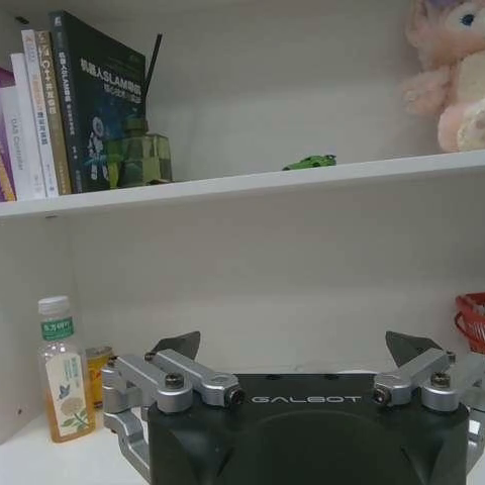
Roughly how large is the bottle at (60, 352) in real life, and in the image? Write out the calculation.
True size ≈ 20.7 cm
Edges: (52, 297), (74, 438)
Apparent size = √((74 − 52)² + (438 − 297)²) = 143 px
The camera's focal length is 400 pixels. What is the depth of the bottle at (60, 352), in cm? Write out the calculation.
Depth = focal length × true size / apparent size = 400 × 20.7 / 143 = 57.9 cm
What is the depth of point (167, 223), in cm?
75.5
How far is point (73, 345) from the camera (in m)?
0.574
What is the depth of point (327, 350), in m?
0.751
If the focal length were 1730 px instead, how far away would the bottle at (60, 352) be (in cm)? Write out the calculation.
Depth = focal length × true size / apparent size = 1730 × 20.7 / 143 = 250.4 cm
